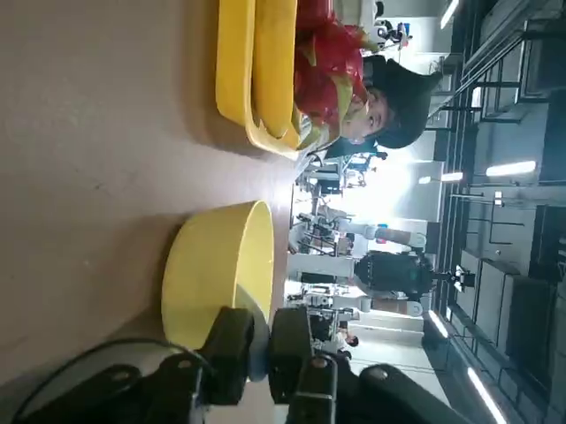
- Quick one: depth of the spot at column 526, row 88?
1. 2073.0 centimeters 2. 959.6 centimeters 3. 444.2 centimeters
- 3. 444.2 centimeters
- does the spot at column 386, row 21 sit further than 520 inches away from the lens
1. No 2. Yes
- 1. No
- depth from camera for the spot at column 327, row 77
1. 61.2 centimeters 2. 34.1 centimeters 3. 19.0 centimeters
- 2. 34.1 centimeters
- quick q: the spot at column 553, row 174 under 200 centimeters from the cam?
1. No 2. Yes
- 1. No
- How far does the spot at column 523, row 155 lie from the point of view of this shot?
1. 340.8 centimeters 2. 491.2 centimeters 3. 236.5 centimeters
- 2. 491.2 centimeters
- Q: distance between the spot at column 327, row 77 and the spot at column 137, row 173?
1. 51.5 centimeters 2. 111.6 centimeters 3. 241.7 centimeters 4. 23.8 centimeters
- 4. 23.8 centimeters
